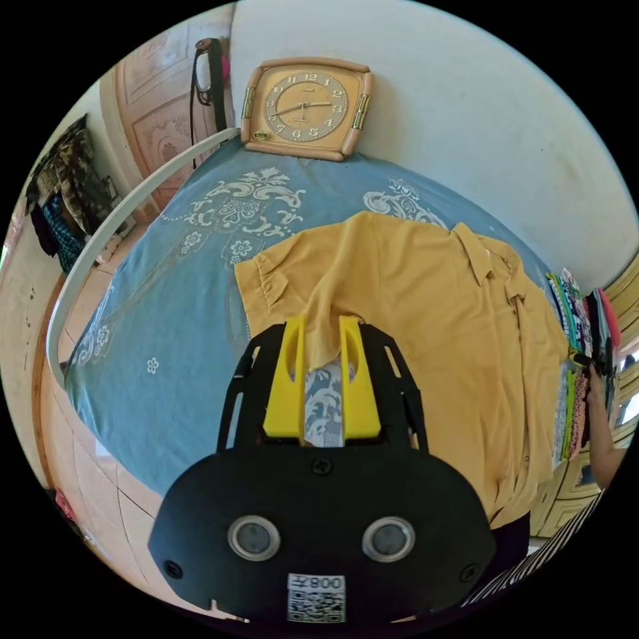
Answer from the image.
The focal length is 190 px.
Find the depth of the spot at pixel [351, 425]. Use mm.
I'd say 64 mm.

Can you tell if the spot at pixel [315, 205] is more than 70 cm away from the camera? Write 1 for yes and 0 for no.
0

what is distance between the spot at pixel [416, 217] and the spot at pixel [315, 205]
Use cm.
About 26.9 cm.

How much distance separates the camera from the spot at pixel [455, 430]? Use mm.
It's 242 mm away.

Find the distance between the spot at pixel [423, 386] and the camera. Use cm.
Estimated at 26.1 cm.

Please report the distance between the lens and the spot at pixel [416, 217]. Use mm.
That's 412 mm.

